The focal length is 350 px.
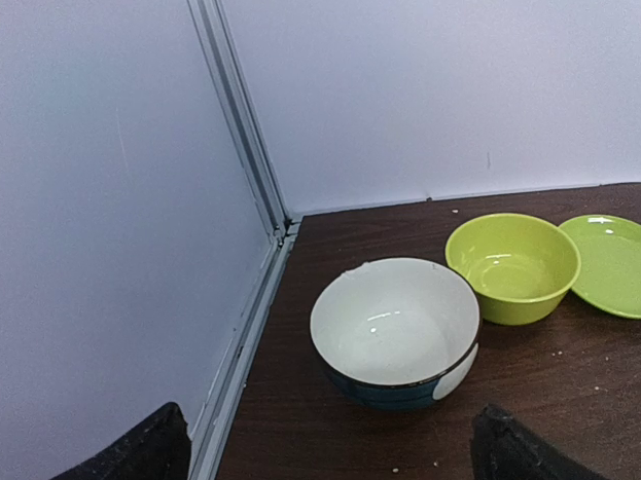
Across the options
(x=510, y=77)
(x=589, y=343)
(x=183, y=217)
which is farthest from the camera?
(x=510, y=77)

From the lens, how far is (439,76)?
14.95 inches

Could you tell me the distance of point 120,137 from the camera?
240mm

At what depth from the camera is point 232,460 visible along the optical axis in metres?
0.212

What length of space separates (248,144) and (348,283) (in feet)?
0.912

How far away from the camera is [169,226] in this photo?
29.3 cm

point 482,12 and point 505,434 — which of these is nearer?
point 505,434

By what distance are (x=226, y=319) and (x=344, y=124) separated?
283 mm

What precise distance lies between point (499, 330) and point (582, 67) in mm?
365

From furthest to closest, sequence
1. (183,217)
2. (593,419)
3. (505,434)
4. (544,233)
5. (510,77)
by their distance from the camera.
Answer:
(510,77)
(183,217)
(544,233)
(593,419)
(505,434)

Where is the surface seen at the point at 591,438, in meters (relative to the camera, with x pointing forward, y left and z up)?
(0.153, -0.178, -0.130)

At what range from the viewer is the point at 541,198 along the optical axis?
1.285 feet

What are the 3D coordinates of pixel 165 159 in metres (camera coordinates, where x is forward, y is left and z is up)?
(0.297, 0.146, 0.076)

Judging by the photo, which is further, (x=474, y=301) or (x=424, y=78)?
(x=424, y=78)

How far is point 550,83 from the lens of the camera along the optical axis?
1.139ft

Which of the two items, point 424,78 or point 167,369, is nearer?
point 167,369

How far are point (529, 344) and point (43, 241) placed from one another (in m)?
0.351

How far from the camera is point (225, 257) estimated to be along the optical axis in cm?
37.9

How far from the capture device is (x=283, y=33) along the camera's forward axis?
1.254ft

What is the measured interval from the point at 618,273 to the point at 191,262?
16.52 inches

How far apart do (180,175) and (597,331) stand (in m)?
0.406

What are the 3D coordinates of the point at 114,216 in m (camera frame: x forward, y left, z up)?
(0.229, 0.155, 0.019)

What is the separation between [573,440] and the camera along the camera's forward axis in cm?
15.7
